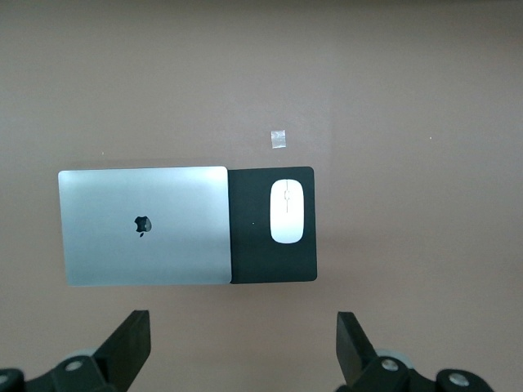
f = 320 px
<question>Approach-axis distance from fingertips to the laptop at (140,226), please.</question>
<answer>39.4 cm.</answer>
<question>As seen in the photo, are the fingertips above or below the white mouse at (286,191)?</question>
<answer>Below.</answer>
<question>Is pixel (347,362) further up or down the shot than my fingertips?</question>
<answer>Down.</answer>
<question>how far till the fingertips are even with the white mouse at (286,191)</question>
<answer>40.0 cm.</answer>
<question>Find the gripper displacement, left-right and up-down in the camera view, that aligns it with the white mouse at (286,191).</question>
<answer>Right 4.9 cm and up 4.2 cm.</answer>
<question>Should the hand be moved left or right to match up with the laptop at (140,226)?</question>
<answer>Left.</answer>
